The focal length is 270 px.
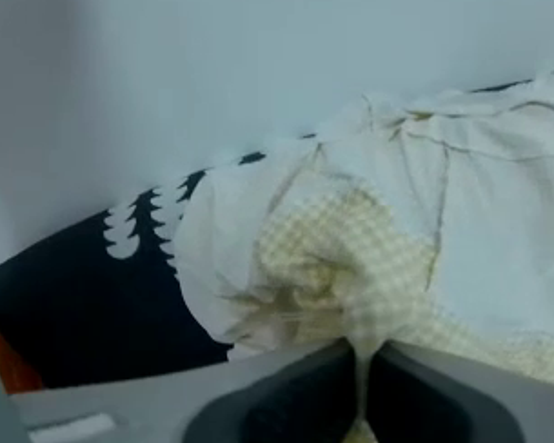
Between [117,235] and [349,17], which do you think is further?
[117,235]

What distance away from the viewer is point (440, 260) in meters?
0.146

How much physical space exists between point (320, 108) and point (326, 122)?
0.062 feet

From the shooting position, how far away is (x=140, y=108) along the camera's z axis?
0.941 feet

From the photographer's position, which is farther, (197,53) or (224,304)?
(197,53)

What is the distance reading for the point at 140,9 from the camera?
233 millimetres

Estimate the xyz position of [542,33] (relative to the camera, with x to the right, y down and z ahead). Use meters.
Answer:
(0.375, -0.293, 0.229)

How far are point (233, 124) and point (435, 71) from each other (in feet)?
0.839

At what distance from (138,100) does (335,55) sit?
8.48 inches

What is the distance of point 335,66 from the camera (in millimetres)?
274

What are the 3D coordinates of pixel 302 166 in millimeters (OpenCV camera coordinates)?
(17, -39, 191)

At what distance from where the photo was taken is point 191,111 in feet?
0.963

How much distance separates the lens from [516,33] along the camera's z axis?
0.236 m

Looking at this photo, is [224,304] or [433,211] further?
[224,304]

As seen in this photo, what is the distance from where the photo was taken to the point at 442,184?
15.6 centimetres

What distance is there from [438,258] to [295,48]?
0.252m

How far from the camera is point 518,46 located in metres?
0.246
